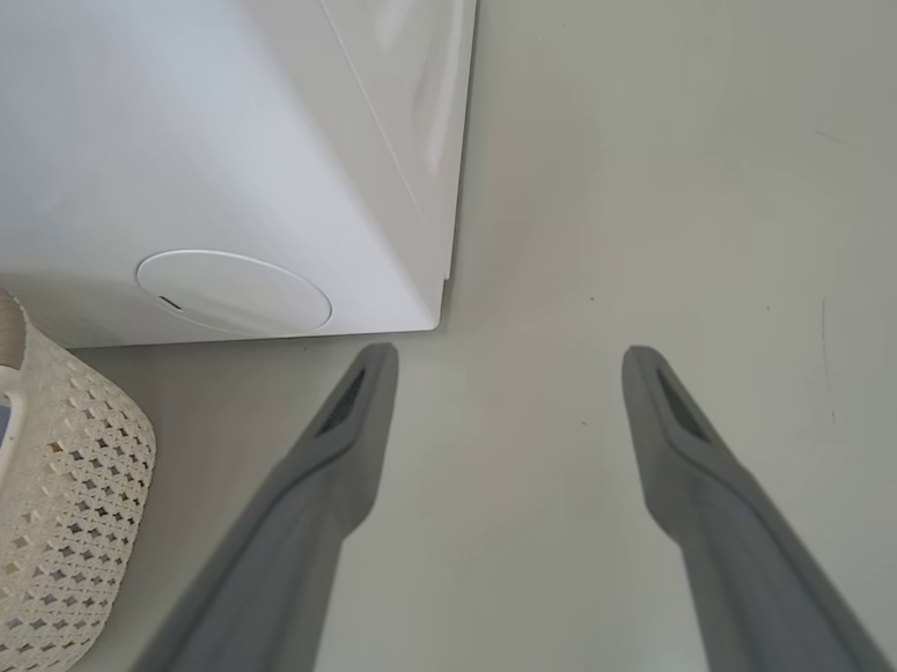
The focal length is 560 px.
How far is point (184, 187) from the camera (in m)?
0.238
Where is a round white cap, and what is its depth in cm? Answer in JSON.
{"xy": [232, 292], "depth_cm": 31.9}
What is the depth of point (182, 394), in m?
0.397
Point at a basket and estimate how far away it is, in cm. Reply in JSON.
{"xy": [64, 500], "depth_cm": 28.7}
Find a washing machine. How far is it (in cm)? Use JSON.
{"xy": [97, 83], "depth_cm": 18.9}
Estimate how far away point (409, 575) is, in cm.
30.8
